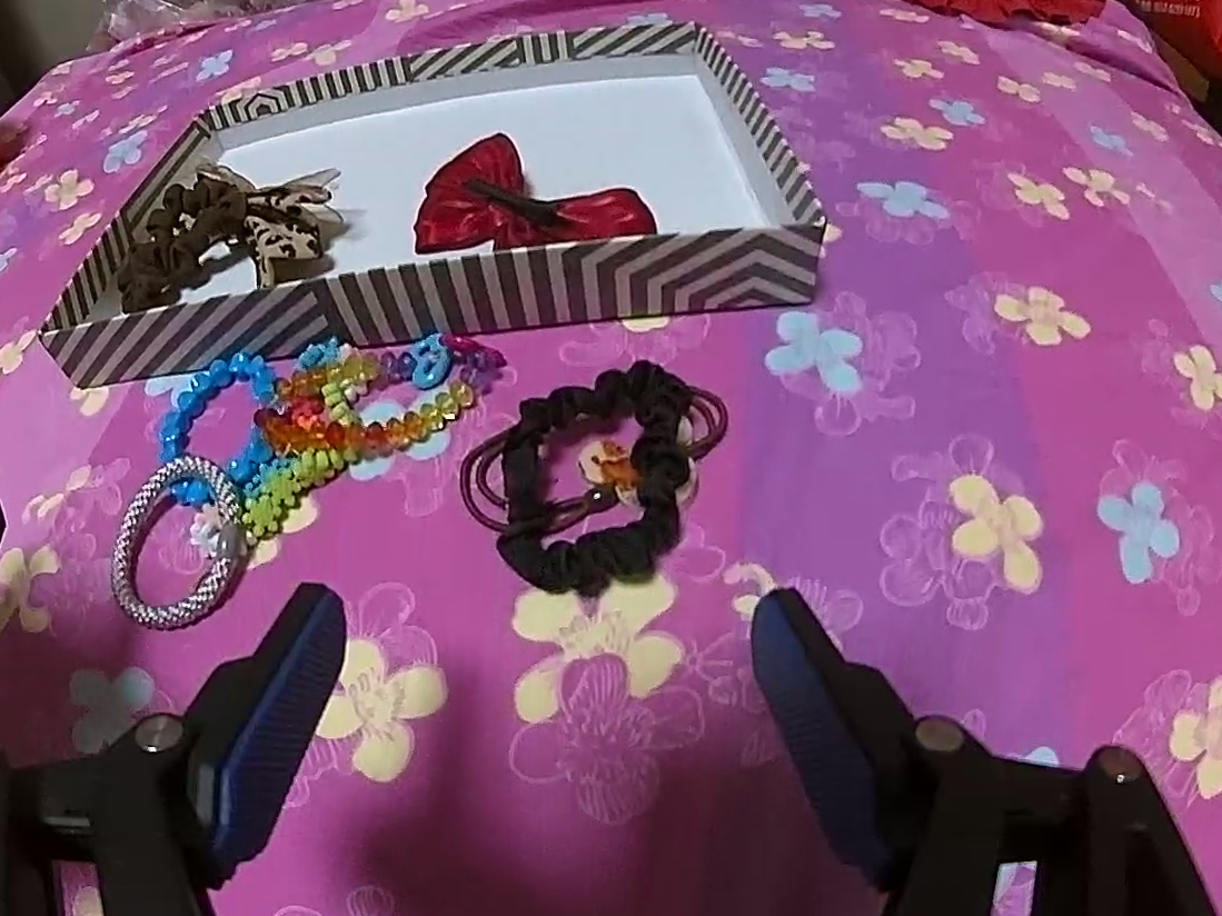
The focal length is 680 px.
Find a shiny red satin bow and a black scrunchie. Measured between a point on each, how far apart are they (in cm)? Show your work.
Shiny red satin bow: pixel (476, 200), depth: about 27.6 cm
Black scrunchie: pixel (643, 391), depth: about 20.2 cm
Offset across the image: about 10.2 cm
Depth offset = 27.6 - 20.2 = 7.4 cm
Total distance = sqrt(offset across the image^2 + depth offset^2) = sqrt(10.2^2 + 7.4^2) = 12.6 cm
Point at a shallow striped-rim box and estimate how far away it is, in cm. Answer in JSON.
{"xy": [483, 291], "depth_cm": 23.0}
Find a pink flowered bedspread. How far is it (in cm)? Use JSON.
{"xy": [1082, 456], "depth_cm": 17.7}
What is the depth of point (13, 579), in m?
0.202
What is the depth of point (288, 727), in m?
0.082
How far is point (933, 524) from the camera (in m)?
0.174
